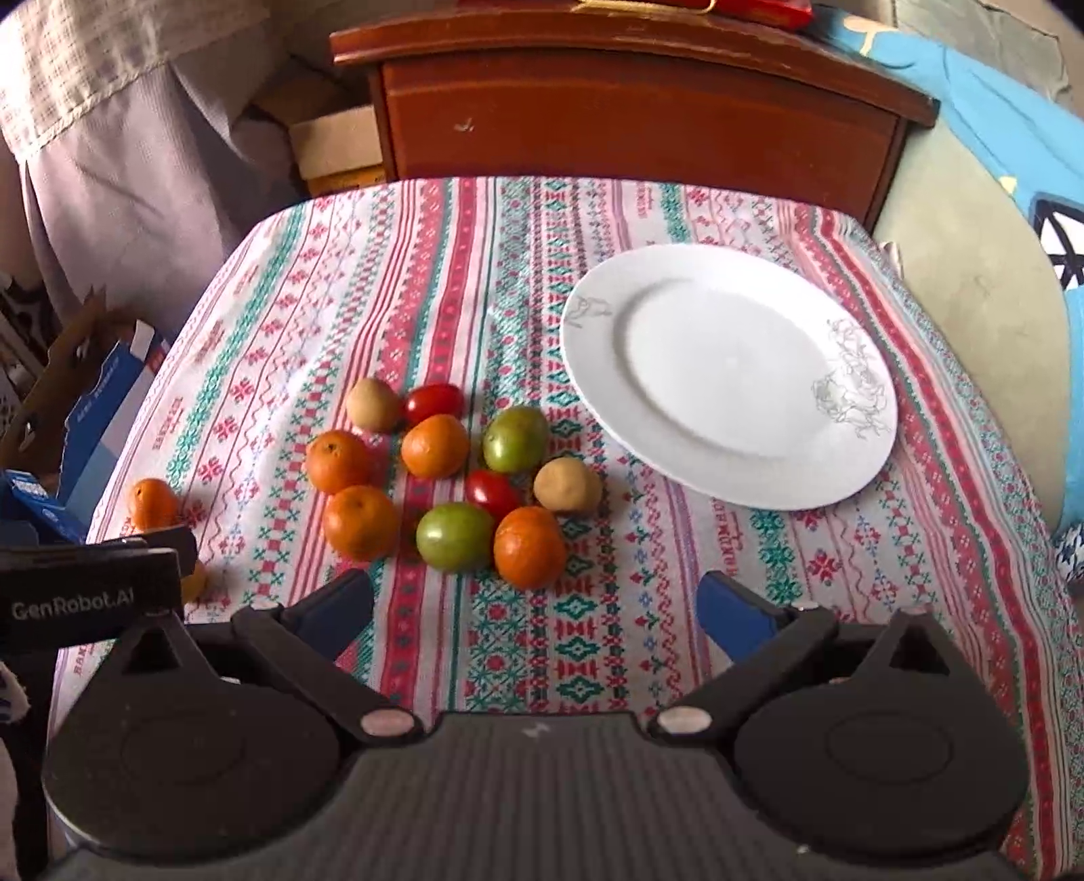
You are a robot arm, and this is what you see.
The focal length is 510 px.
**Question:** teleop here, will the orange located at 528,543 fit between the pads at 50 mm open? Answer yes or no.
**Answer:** yes

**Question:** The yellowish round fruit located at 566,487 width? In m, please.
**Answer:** 0.03

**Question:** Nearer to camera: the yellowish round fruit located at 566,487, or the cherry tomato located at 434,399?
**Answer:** yellowish round fruit

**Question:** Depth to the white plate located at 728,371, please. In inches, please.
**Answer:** 10

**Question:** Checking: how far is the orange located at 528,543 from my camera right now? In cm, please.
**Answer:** 19

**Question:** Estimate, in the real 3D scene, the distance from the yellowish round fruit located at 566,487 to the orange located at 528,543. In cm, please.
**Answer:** 3

